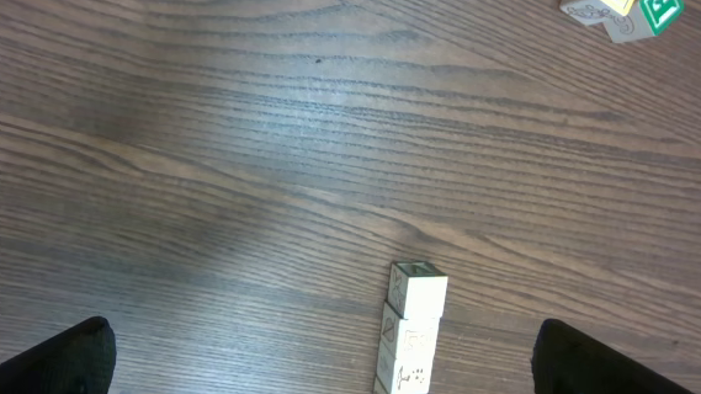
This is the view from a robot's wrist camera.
Question: What 3D move, in the hand's own frame, puts the fingertips on the cube at (657, 9)? Measure in centimetres.
Answer: right by 22.9 centimetres, up by 7.0 centimetres, forward by 22.6 centimetres

Question: How much lateral travel brings the tool tip in line with the block at (419, 282)? Measure in centimetres.
Answer: right by 6.8 centimetres

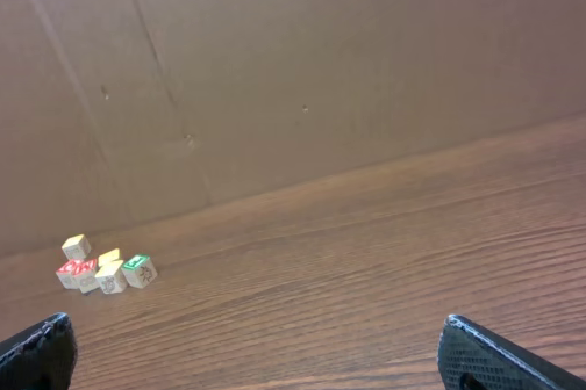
Question: How much lateral travel brings the tool tip in line with the block at (140, 273)? Measure in centimetres.
Answer: left by 14.9 centimetres

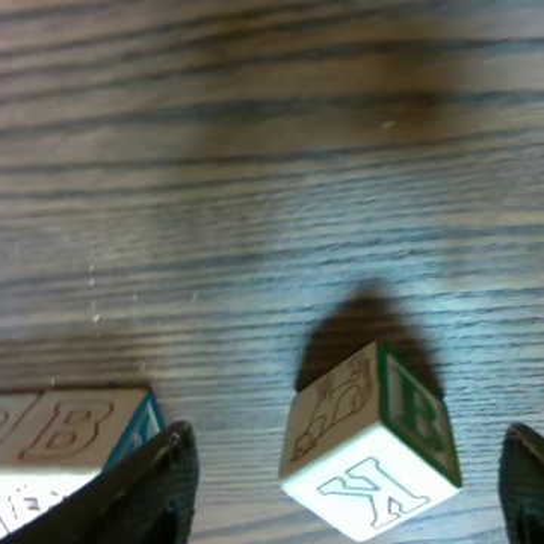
Question: How much lateral travel brings the tool tip in line with the cube at (369, 460)? Measure in centimetres.
Answer: right by 0.5 centimetres

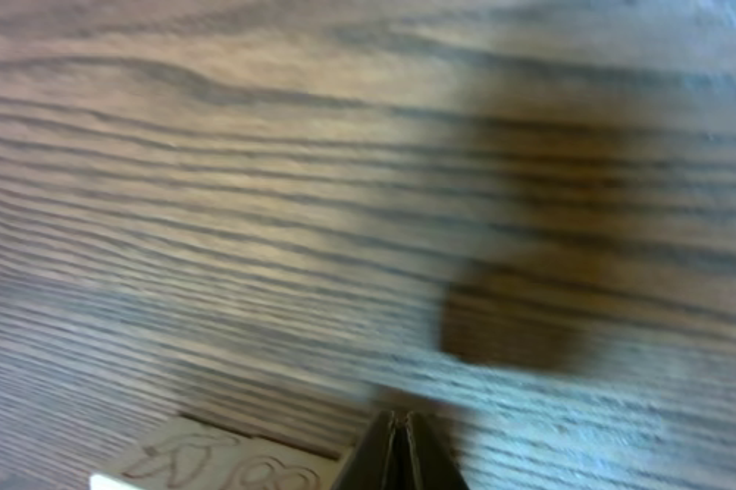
Question: How much lateral travel brings the tool tip in line with the block? Measure in centimetres.
Answer: left by 4.8 centimetres

